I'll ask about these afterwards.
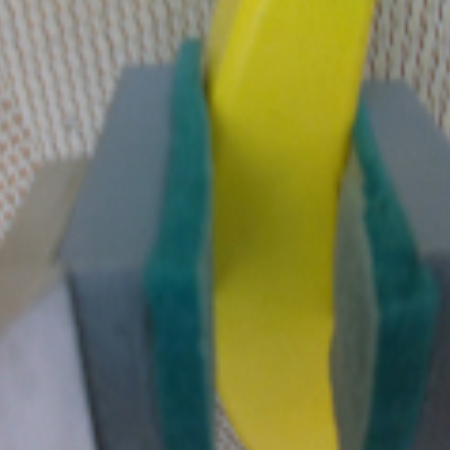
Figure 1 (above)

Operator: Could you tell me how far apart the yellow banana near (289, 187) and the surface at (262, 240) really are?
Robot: 0.8 cm
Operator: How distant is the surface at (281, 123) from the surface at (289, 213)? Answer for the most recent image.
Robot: 1.1 cm
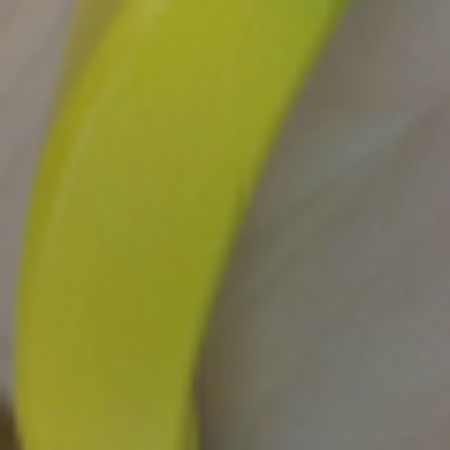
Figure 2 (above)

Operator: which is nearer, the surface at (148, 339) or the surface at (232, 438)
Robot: the surface at (148, 339)
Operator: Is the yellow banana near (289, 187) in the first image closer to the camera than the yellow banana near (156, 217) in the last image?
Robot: yes
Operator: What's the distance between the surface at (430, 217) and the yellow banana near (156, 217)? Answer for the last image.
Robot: 4.3 cm
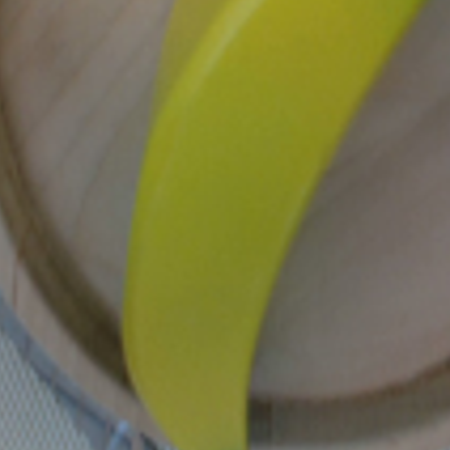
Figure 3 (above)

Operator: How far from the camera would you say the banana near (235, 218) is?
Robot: 7.9 cm
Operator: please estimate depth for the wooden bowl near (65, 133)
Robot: 9.4 cm
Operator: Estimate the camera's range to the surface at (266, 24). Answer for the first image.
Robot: 6.1 cm
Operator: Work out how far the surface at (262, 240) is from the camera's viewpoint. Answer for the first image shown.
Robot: 7.1 cm
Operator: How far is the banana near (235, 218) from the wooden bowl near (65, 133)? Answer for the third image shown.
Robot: 3.6 cm
